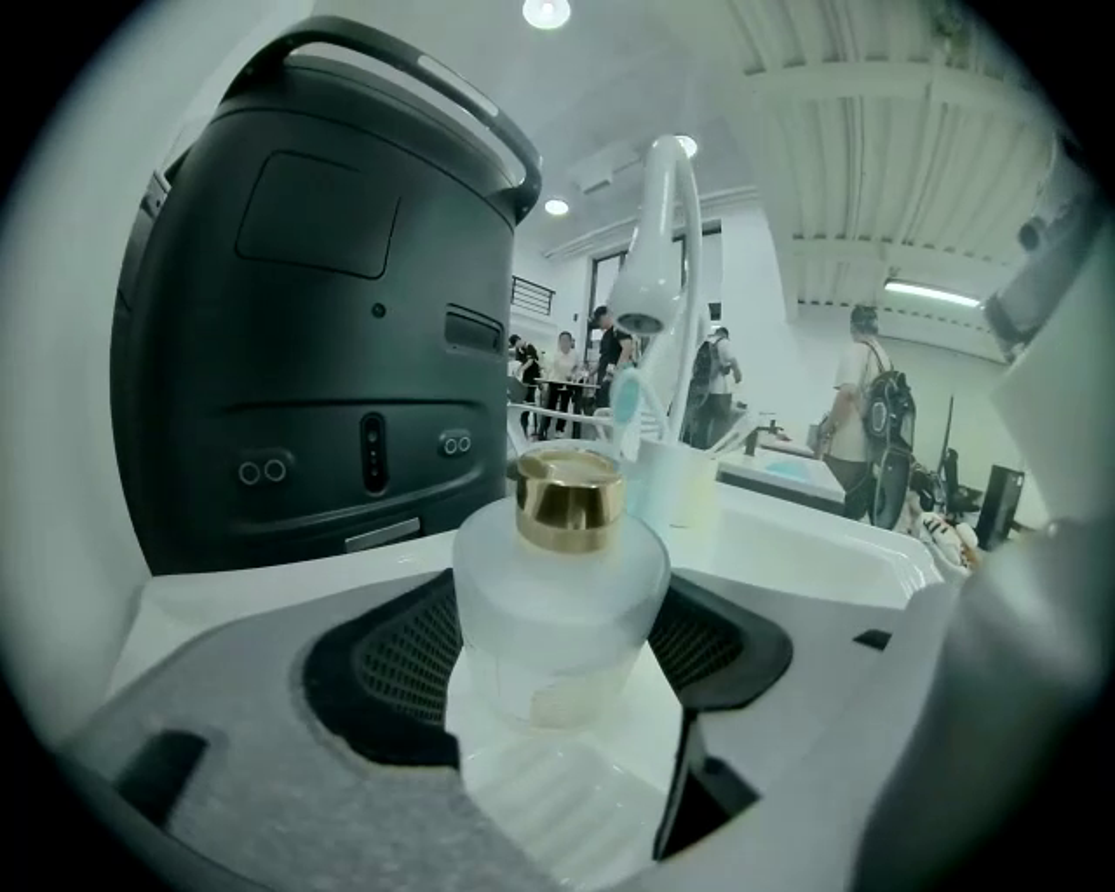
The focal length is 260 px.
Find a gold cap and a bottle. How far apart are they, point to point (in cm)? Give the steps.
Gold cap: at (570, 490), depth ≈ 5.9 cm
Bottle: at (563, 581), depth ≈ 6.1 cm
Difference in the image plane ≈ 2.4 cm
Depth difference = 6.1 - 5.9 = 0.2 cm
Distance = sqrt(difference in the image plane^2 + depth difference^2) = sqrt(2.4^2 + 0.2^2) = 2.4 cm
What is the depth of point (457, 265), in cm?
29.5
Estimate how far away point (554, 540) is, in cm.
6.2
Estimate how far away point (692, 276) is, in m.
0.236
